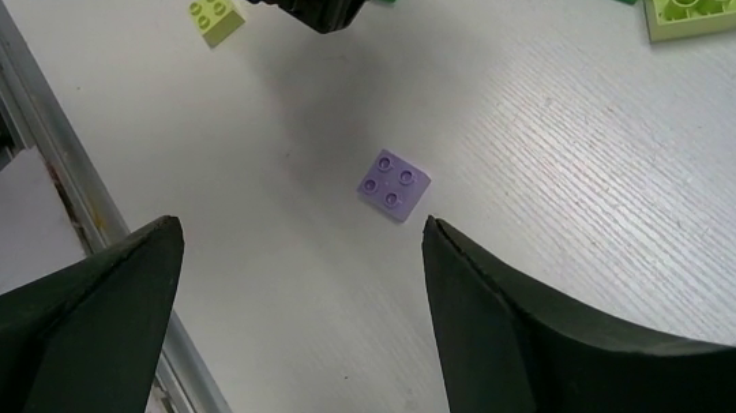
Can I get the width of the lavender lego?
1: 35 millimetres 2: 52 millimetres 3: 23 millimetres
1
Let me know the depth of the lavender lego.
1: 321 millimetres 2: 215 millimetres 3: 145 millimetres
1
